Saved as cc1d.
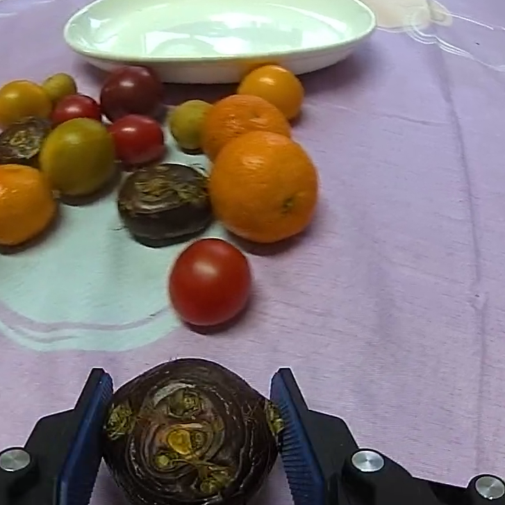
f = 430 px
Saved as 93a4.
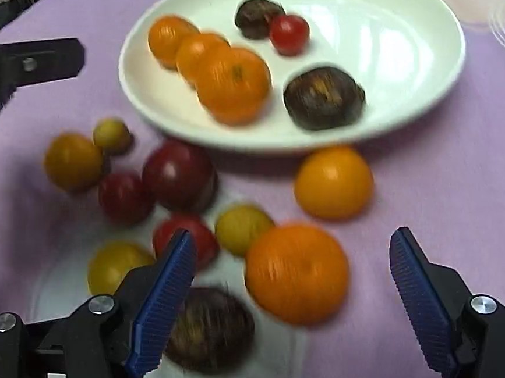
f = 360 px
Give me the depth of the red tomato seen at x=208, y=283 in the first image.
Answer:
From where the picture was taken, the red tomato seen at x=208, y=283 in the first image is about 144mm away.
